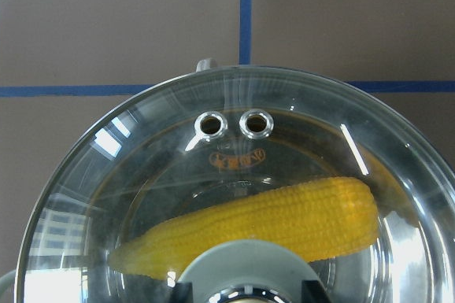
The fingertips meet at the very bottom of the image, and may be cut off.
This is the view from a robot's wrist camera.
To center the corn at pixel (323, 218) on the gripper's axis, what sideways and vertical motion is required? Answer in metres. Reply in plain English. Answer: Shift 0.052 m right and 0.022 m up.
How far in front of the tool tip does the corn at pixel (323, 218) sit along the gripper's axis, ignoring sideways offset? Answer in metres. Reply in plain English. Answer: The corn at pixel (323, 218) is 0.064 m ahead.
